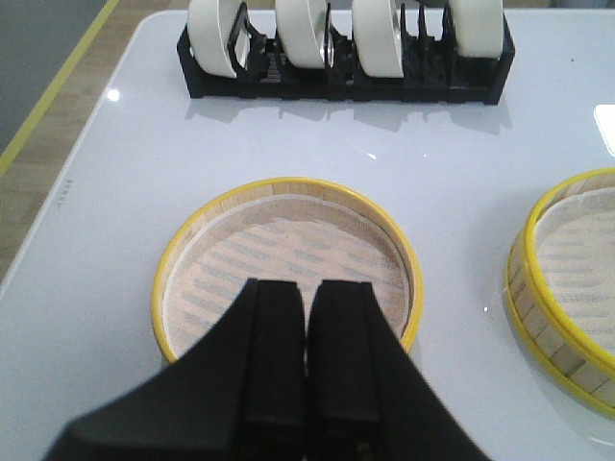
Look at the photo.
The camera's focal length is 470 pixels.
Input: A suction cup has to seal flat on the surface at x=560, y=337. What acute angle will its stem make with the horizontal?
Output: 4 degrees
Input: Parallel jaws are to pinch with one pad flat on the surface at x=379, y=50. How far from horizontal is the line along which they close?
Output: 4 degrees
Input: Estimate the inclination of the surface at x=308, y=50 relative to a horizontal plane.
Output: 84 degrees
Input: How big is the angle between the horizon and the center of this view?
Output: 55 degrees
